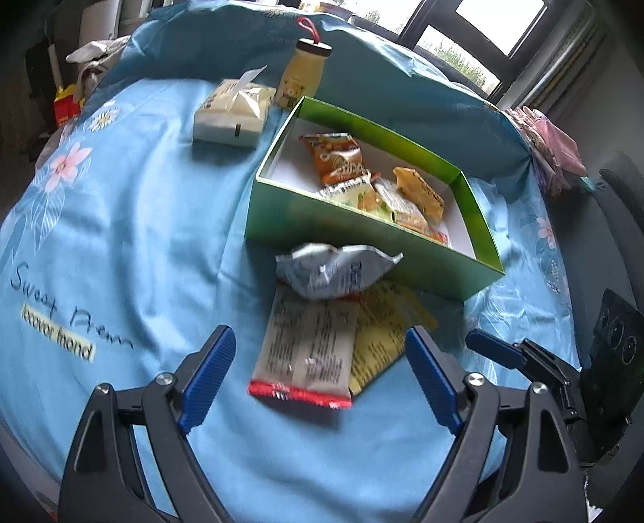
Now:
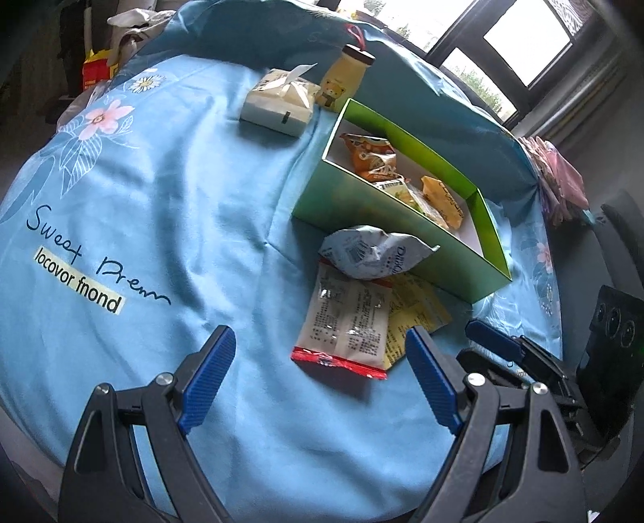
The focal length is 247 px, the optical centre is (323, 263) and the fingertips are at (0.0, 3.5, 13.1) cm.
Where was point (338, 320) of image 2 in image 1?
[293, 349]
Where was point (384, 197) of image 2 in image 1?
[336, 208]
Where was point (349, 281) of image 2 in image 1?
[307, 304]
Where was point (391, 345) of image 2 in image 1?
[360, 367]
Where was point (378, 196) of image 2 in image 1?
[329, 208]
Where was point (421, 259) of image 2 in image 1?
[382, 272]
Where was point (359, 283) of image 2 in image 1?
[318, 304]
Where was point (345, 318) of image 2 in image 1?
[301, 345]
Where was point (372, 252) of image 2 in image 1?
[319, 274]
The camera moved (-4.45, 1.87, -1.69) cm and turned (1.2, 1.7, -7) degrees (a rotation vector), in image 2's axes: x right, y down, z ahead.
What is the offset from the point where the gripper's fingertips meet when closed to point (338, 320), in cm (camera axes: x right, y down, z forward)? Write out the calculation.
Same point in image 1: (293, 349)
Lens distortion: small
Without the rotation = (293, 349) rotated by (-1.2, -1.7, 7) degrees = (275, 350)
Parallax in x = 275 − 338 = -63 px
Pixels from centre = 275 − 323 = -48 px
Depth = (focal length × move right − pixels from centre × move ahead) / parallax = (247 × (-4.45) − (-48) × (-1.69)) / (-63) = (-1099.15 − 81.12) / (-63) = -1180.27 / (-63) = 18.7 cm
Right of the camera = (x − centre x) × depth / focal length = (338 − 323) × 18.7 / 247 = 1.1 cm
Down from the camera = (y − centre y) × depth / focal length = (320 − 263) × 18.7 / 247 = 4.3 cm
From the fingertips = (right, down, depth) − fingertips = (1.1, 4.3, 18.7) − (0.0, 3.5, 13.1) = (1.1, 0.8, 5.6) cm
Is that point where the fingertips would close? no
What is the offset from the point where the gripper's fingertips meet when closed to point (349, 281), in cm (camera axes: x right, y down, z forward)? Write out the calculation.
Same point in image 1: (307, 304)
Lens distortion: small
Without the rotation = (307, 304) rotated by (-1.2, -1.7, 7) degrees = (294, 307)
Parallax in x = 294 − 349 = -55 px
Pixels from centre = 294 − 323 = -29 px
Depth = (focal length × move right − pixels from centre × move ahead) / parallax = (247 × (-4.45) − (-29) × (-1.69)) / (-55) = (-1099.15 − 49.01) / (-55) = -1148.16 / (-55) = 20.9 cm
Right of the camera = (x − centre x) × depth / focal length = (349 − 323) × 20.9 / 247 = 2.2 cm
Down from the camera = (y − centre y) × depth / focal length = (281 − 263) × 20.9 / 247 = 1.5 cm
From the fingertips = (right, down, depth) − fingertips = (2.2, 1.5, 20.9) − (0.0, 3.5, 13.1) = (2.2, -2.0, 7.8) cm
Is that point where the fingertips would close? no
